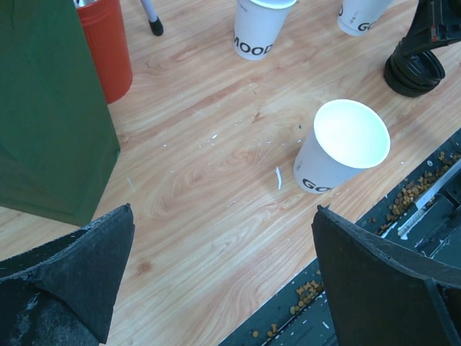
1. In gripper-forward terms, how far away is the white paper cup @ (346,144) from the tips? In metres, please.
0.164
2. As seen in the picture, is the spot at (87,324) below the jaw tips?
yes
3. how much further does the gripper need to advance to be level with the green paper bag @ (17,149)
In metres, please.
0.057
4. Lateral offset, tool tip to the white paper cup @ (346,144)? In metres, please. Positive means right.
0.135
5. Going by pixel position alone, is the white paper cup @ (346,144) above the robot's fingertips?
yes
